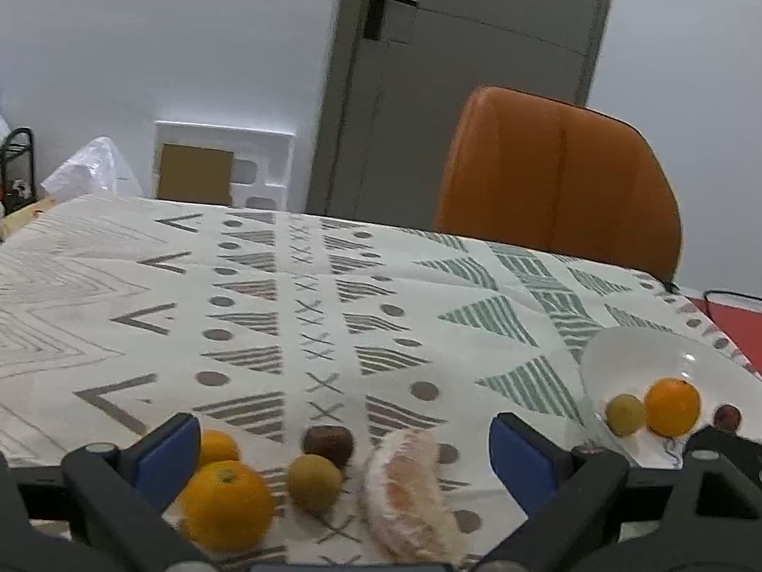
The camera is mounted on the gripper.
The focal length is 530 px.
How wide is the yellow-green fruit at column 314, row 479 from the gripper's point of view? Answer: 2.6 cm
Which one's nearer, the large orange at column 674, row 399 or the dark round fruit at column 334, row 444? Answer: The dark round fruit
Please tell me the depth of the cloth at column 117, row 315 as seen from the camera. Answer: 33.0 cm
